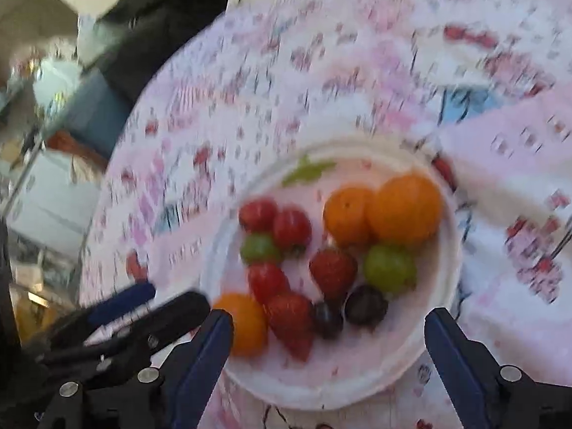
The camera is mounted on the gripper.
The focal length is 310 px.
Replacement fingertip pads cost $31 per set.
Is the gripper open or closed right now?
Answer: It's open, with a wide gap between the fingers.
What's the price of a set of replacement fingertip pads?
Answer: A set costs $31.
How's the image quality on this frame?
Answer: It's soft and a bit blurry, with fine detail smeared.
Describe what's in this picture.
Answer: A gripper is over a table with a patterned cloth and a pale round plate holding orange, red, green and dark fruit-like items, plus a small green leaf-shaped piece.
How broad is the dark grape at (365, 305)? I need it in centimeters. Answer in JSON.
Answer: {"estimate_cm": 2.4}
